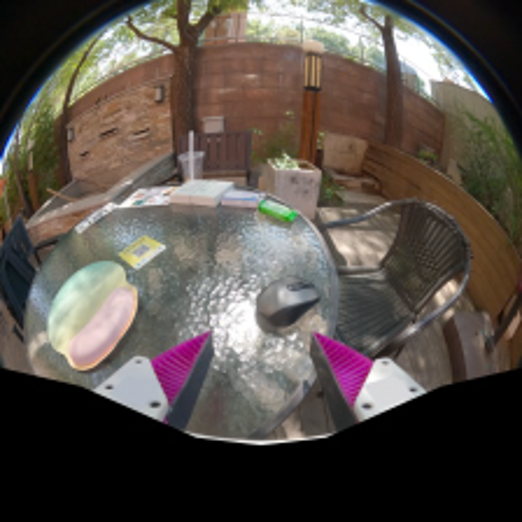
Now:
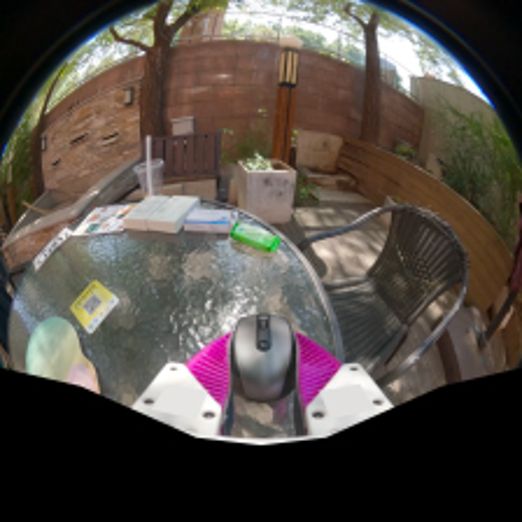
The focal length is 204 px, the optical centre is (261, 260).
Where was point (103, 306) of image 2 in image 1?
[151, 251]
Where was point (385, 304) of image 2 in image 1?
[395, 292]
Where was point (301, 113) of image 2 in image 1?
[328, 116]
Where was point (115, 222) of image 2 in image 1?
[160, 198]
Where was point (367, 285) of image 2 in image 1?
[379, 274]
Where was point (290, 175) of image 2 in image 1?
[315, 175]
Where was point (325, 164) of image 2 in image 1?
[350, 166]
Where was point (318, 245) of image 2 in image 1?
[338, 241]
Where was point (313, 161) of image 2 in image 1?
[339, 164]
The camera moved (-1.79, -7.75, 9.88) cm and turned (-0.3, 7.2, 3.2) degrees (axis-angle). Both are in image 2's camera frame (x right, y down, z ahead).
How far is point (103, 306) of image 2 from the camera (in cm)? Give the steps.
Match in image 1: (151, 251)
Lens distortion: too large to triangulate
Depth by eye: about 24.1 cm
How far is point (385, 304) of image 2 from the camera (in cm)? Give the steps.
Match in image 1: (395, 292)
Lens distortion: too large to triangulate
Depth by eye: about 73.7 cm
